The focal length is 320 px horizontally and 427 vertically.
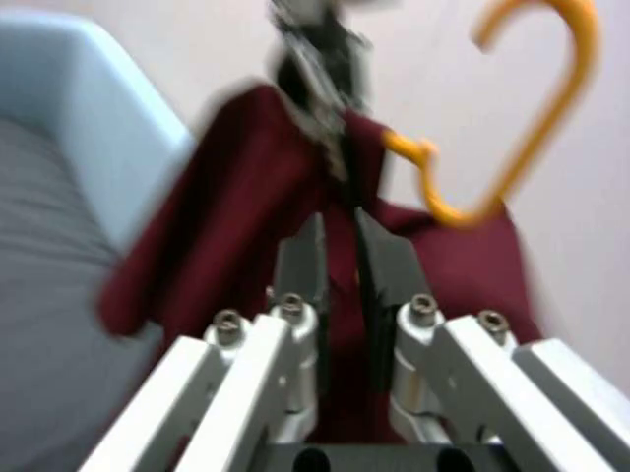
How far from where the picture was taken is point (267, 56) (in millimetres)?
799

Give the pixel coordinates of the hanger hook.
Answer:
(553, 117)

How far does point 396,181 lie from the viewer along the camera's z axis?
65.1 centimetres

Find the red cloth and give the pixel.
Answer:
[246,217]

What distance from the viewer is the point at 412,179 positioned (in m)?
0.636
